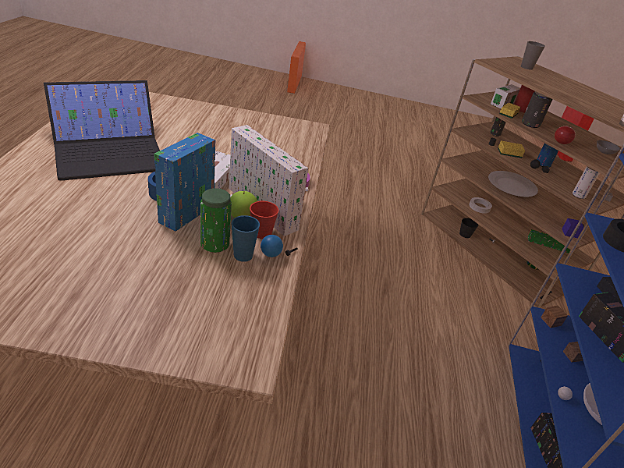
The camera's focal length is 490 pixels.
From the lens, the cup located at (244, 239) is about 3.8 feet away.
From the look of it, the box located at (267, 175) is 4.2 feet from the camera.
The box located at (267, 175) and the surface at (260, 135) sit about 0.4 feet from each other.
Looking through the camera, the surface at (287, 295) is about 3.7 feet away.
Depth-wise, of the surface at (522, 252) and the surface at (260, 135), the nearer is the surface at (260, 135).
Straight-line distance, the surface at (116, 203) to the cup located at (244, 239): 1.4 feet.
Ranking the surface at (116, 203) and the surface at (160, 108) by depth, the farther comes out as the surface at (160, 108).
